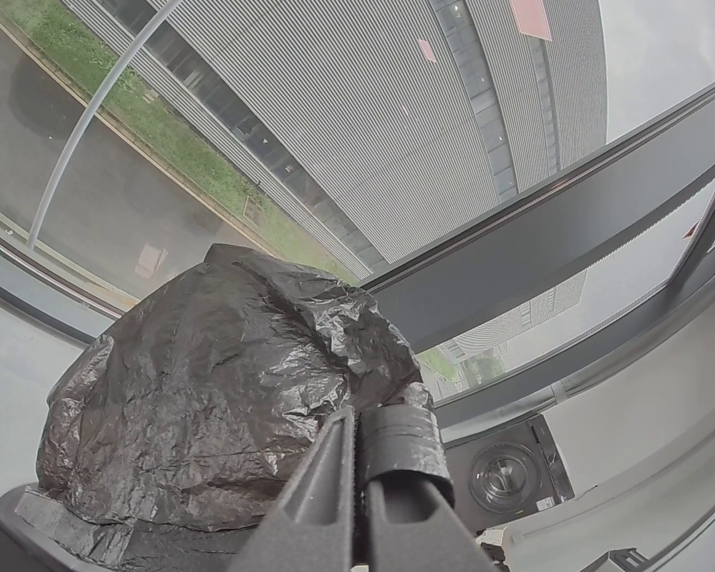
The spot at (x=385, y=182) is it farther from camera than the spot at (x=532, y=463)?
No

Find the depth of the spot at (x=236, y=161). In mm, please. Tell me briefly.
351 millimetres, roughly.

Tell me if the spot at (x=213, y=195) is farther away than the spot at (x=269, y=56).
Yes

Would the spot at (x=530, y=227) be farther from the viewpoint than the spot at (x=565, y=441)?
No

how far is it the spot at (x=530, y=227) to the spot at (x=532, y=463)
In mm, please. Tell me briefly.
~1918 millimetres

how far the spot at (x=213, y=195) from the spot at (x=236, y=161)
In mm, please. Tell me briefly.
roughly 70 millimetres

